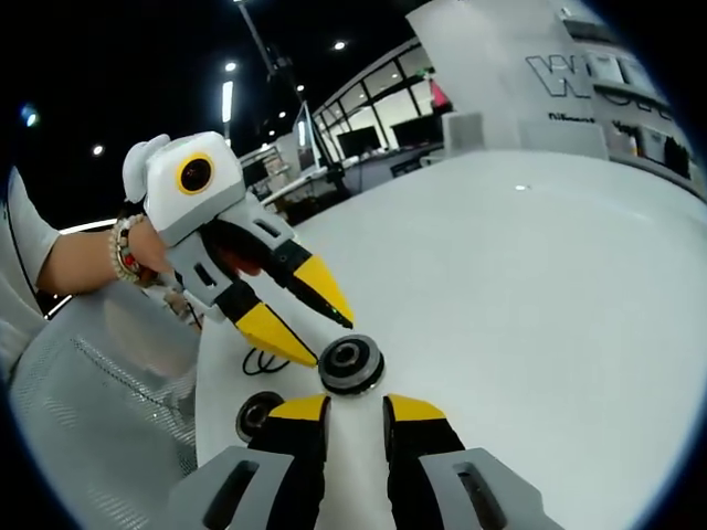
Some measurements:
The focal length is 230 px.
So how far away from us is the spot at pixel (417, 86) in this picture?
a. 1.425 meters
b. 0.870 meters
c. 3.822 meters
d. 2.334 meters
d
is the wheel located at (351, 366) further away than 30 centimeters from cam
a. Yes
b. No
b
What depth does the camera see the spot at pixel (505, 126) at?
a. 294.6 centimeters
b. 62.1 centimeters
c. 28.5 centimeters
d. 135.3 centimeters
d
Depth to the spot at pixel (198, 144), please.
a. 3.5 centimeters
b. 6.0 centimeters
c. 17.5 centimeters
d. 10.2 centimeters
d
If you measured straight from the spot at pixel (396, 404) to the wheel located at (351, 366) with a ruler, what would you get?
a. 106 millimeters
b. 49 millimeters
b
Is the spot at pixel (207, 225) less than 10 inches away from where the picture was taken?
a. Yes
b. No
a
